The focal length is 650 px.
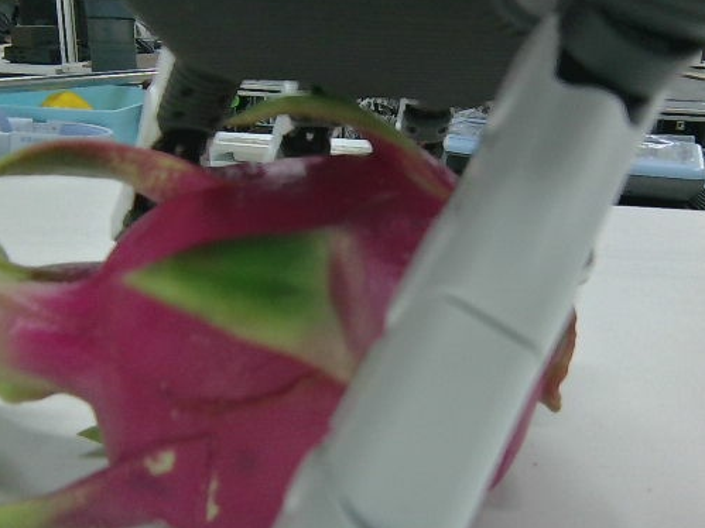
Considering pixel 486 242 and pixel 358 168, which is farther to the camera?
pixel 358 168

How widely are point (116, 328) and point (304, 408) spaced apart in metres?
0.04

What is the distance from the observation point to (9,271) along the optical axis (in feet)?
0.44

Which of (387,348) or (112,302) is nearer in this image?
(387,348)

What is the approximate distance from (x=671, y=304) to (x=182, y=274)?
11.64 inches

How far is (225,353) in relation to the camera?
0.369 feet

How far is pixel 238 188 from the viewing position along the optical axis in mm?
120

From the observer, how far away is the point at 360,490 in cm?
6.7

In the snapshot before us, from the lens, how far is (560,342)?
177mm

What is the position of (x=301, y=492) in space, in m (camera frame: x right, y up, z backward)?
(-0.006, -0.025, -0.072)

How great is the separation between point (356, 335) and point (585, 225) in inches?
1.91

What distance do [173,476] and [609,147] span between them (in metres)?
0.10

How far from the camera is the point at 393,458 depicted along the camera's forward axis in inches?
2.62

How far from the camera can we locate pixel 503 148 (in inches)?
2.74

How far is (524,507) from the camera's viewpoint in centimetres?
19.0

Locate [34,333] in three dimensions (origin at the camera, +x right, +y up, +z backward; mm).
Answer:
(-59, -13, -122)
